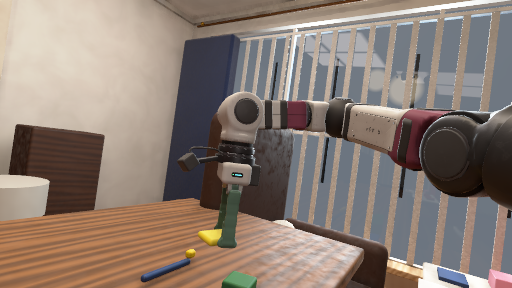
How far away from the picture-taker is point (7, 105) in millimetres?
2276

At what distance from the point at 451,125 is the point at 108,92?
3290 mm

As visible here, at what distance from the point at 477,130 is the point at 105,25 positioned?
3.408 m

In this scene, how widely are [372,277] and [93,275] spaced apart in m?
1.568

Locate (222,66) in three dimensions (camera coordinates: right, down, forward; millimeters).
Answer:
(-406, -939, 3279)

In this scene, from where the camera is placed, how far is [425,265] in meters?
1.902

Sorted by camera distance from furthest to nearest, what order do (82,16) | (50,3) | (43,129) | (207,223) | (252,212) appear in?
(82,16)
(50,3)
(43,129)
(252,212)
(207,223)

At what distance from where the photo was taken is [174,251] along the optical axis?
75.6 cm

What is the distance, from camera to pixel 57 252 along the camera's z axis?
0.659 metres

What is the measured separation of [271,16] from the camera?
3.220 meters

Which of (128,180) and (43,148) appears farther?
(128,180)

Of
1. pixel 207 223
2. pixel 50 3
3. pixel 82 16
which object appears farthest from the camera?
pixel 82 16

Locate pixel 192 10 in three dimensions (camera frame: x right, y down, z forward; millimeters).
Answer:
(-838, -1762, 3569)

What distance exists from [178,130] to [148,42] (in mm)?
1138

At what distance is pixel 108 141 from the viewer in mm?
3033

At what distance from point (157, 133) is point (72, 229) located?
2887mm

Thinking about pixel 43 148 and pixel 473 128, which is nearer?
pixel 473 128

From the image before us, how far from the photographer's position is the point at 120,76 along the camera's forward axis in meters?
3.069

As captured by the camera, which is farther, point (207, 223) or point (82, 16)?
point (82, 16)

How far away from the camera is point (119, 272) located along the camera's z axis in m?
0.606

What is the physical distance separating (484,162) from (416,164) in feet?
0.350

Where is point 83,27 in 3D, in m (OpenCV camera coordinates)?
(-1.720, -1.162, 2.697)

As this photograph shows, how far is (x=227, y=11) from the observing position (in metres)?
3.468
